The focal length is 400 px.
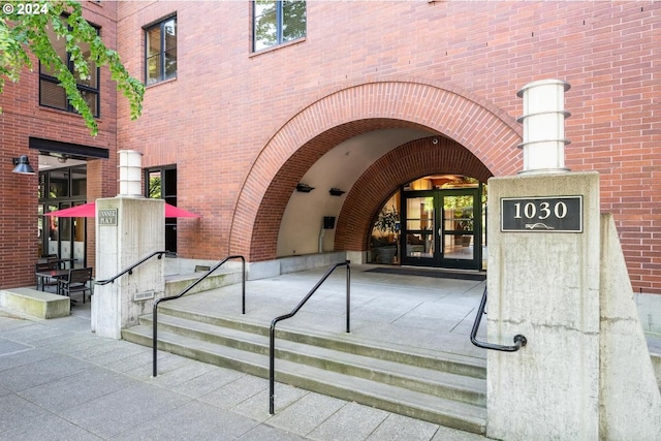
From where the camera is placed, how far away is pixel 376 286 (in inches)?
300

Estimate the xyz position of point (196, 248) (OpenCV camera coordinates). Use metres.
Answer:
(-3.02, 0.63, 8.93)

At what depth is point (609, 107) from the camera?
489 centimetres

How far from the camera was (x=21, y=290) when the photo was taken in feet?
25.3

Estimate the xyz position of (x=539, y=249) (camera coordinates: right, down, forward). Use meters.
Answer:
(1.61, 0.22, 3.04)

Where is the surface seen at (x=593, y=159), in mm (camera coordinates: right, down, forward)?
(3304, -766, 4965)

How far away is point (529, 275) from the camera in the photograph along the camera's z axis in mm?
3074

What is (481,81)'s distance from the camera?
572 cm

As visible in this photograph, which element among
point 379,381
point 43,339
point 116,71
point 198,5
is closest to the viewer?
point 379,381

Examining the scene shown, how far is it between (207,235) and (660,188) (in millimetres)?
7838

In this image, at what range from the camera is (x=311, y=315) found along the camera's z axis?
550 cm

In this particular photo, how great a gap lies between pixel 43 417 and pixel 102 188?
317 inches

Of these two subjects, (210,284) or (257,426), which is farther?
(210,284)

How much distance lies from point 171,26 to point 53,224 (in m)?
8.48

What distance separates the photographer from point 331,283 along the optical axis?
7973 mm

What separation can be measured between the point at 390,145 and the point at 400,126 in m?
3.18

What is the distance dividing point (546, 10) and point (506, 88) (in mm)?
1086

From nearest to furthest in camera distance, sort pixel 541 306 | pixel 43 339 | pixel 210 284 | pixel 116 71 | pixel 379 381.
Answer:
pixel 541 306 < pixel 379 381 < pixel 116 71 < pixel 43 339 < pixel 210 284

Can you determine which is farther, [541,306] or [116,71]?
[116,71]

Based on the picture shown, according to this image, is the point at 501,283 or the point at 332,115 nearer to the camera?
the point at 501,283

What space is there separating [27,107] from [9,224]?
2630 millimetres

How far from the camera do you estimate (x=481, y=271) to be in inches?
389

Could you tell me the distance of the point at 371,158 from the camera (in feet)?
34.5
